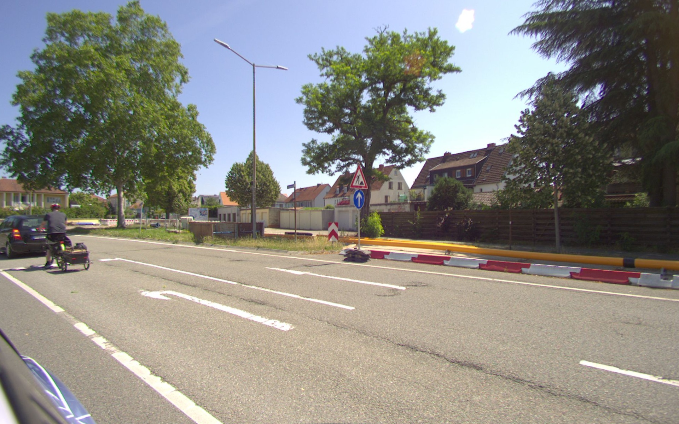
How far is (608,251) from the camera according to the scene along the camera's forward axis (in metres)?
14.8

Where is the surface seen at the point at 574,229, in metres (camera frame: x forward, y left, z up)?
(16.40, -11.14, -0.86)

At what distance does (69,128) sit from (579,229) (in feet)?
123

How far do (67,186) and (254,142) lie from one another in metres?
30.7

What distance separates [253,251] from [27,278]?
720 cm

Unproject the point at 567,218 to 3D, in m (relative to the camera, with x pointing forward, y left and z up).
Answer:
(16.57, -10.96, -0.38)

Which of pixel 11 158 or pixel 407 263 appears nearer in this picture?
pixel 407 263

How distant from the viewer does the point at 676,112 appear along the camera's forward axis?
15.4 m

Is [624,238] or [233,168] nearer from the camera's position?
[624,238]

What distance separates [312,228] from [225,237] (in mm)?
22762

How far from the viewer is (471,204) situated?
22.7 m

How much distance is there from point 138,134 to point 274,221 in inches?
909

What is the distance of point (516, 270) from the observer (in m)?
8.57

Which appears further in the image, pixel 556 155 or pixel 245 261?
pixel 556 155

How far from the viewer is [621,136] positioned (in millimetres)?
19595

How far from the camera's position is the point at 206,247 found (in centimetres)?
1698

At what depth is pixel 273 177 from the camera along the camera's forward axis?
38735 mm

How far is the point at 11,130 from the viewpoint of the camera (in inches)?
1240

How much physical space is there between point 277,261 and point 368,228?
500 inches

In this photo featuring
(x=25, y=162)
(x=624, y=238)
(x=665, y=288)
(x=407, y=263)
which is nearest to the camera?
(x=665, y=288)

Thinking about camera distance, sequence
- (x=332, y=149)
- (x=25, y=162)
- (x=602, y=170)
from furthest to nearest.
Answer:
(x=25, y=162)
(x=332, y=149)
(x=602, y=170)

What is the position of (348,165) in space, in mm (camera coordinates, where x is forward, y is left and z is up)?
(22919, -946, 2855)

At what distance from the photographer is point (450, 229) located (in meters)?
21.6
